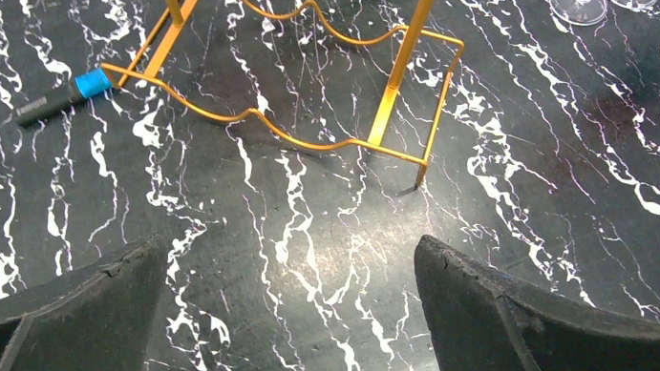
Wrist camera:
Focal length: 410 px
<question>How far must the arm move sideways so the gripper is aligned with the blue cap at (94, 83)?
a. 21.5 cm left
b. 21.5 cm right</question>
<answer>a</answer>
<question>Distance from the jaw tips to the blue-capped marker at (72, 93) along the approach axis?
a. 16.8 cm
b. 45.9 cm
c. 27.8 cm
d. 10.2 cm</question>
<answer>c</answer>
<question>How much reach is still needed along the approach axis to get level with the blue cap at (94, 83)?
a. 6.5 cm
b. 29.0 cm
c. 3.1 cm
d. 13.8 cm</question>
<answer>b</answer>
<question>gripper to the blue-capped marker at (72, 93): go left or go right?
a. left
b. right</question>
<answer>a</answer>
